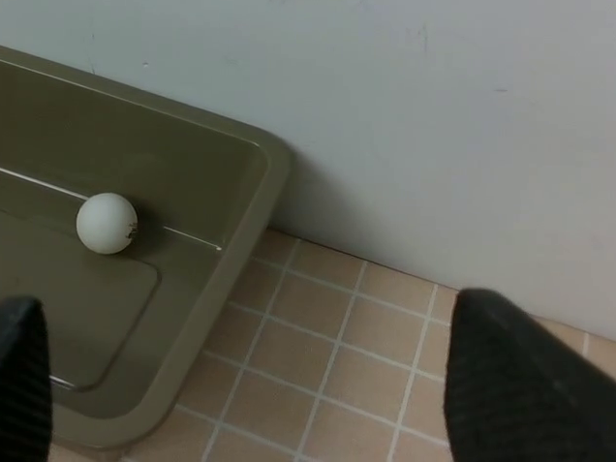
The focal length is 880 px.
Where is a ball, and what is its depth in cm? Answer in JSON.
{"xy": [107, 223], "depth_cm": 56.6}
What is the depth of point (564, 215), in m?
0.514
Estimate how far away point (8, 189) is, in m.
0.626
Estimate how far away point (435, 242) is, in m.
0.567
